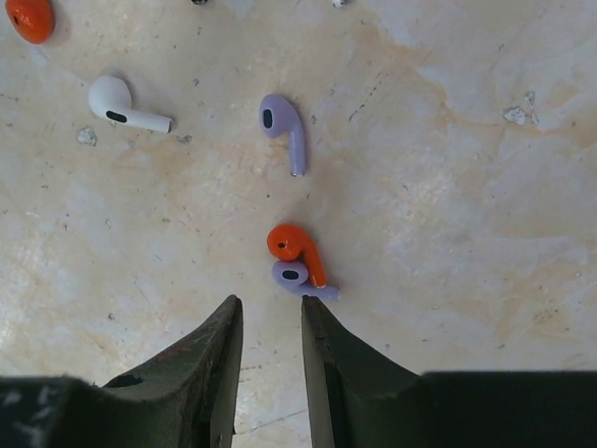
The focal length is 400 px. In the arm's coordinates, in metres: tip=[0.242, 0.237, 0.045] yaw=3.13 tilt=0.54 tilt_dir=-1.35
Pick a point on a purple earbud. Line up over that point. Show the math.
Purple earbud: pixel (278, 116)
Spot straight below the gripper: (282, 276)
Error right in the picture: about -0.001 m
Error up in the picture: about 0.065 m
Picture right, in the arm's axes = (cos(yaw), sin(yaw)) = (cos(3.13), sin(3.13)) = (-1.000, 0.012)
Picture up, in the arm's axes = (-sin(yaw), cos(yaw)) = (-0.012, -1.000)
Move = error right * picture right + error up * picture up = -0.001 * (-1.000, 0.012) + 0.065 * (-0.012, -1.000) = (0.000, -0.065) m
New position = tip + move = (0.242, 0.237) + (0.000, -0.065) = (0.242, 0.172) m
Length of the move = sqrt(0.000^2 + (-0.065)^2) = 0.065 m
Already lined up (within 0.02 m)? 0.065 >= 0.02, so no
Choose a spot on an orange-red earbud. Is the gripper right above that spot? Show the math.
Orange-red earbud: pixel (287, 241)
Spot straight below the gripper: (282, 276)
Error right in the picture: about 0.003 m
Error up in the picture: about 0.016 m
Picture right, in the arm's axes = (cos(yaw), sin(yaw)) = (cos(3.13), sin(3.13)) = (-1.000, 0.012)
Picture up, in the arm's axes = (-sin(yaw), cos(yaw)) = (-0.012, -1.000)
Move = error right * picture right + error up * picture up = 0.003 * (-1.000, 0.012) + 0.016 * (-0.012, -1.000) = (-0.003, -0.016) m
New position = tip + move = (0.242, 0.237) + (-0.003, -0.016) = (0.239, 0.221) m
Length of the move = sqrt((-0.003)^2 + (-0.016)^2) = 0.016 m
Lined up (within 0.02 m)? 0.016 < 0.02, so yes
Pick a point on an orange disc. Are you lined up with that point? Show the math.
Orange disc: pixel (26, 22)
Spot straight below the gripper: (282, 276)
Error right in the picture: about -0.095 m
Error up in the picture: about 0.097 m
Picture right, in the arm's axes = (cos(yaw), sin(yaw)) = (cos(3.13), sin(3.13)) = (-1.000, 0.012)
Picture up, in the arm's axes = (-sin(yaw), cos(yaw)) = (-0.012, -1.000)
Move = error right * picture right + error up * picture up = -0.095 * (-1.000, 0.012) + 0.097 * (-0.012, -1.000) = (0.094, -0.098) m
New position = tip + move = (0.242, 0.237) + (0.094, -0.098) = (0.336, 0.139) m
Length of the move = sqrt(0.094^2 + (-0.098)^2) = 0.136 m
Lined up (within 0.02 m)? 0.136 >= 0.02, so no
